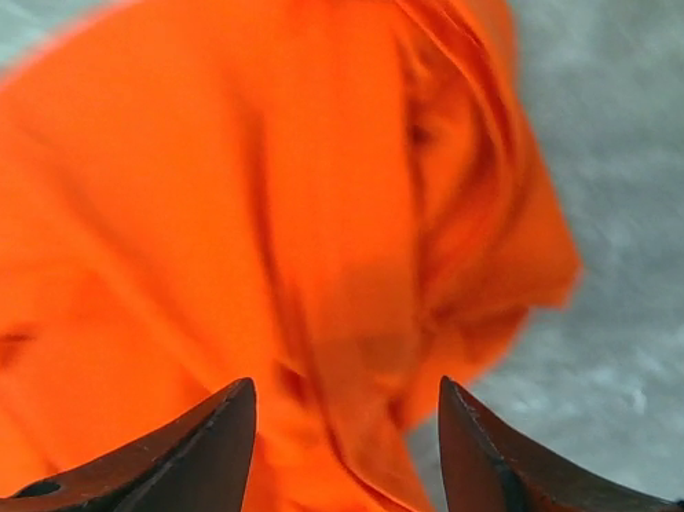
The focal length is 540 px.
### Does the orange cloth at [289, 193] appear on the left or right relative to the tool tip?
left

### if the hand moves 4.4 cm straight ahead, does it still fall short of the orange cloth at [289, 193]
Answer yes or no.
yes

